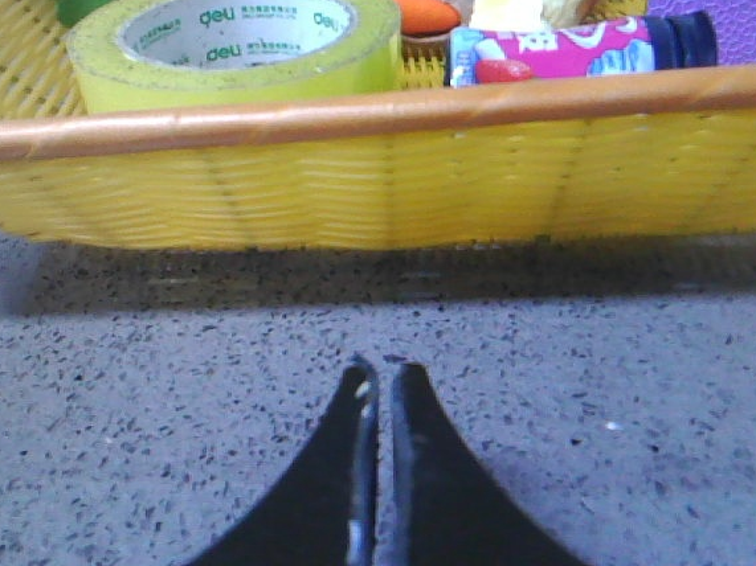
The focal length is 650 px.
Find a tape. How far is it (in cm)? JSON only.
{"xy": [241, 40], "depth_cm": 26.5}
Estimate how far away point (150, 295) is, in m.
0.20
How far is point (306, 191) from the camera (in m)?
0.16
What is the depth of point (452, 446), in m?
0.09
